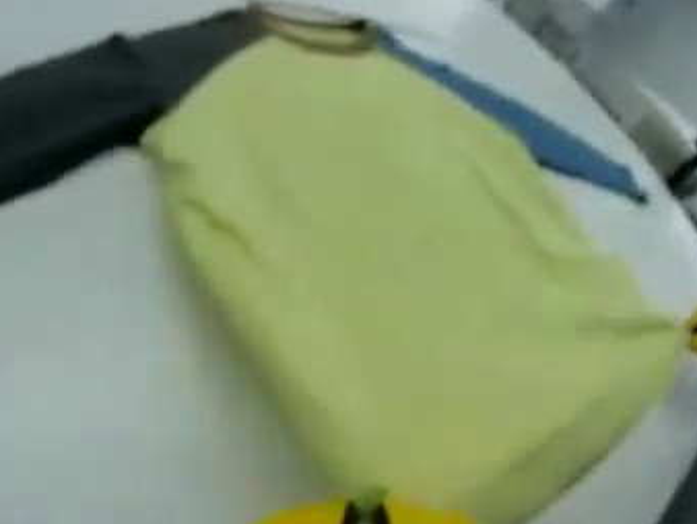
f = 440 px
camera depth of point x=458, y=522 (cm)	8
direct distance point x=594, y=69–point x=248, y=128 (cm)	493
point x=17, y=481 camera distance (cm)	11
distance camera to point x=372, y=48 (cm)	40
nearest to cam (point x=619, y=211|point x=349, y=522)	point x=349, y=522
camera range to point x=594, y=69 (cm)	386
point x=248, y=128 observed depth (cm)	25
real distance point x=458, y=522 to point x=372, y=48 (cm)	42
